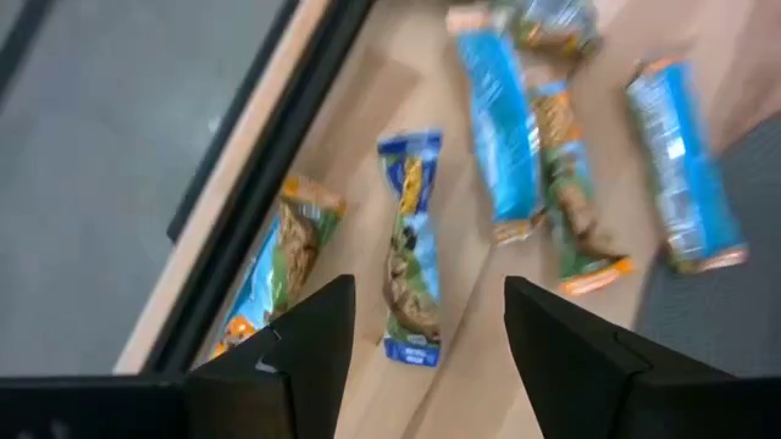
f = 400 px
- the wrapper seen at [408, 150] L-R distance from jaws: left 3 mm
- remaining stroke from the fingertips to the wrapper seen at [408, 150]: 120 mm
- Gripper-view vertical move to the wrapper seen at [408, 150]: up
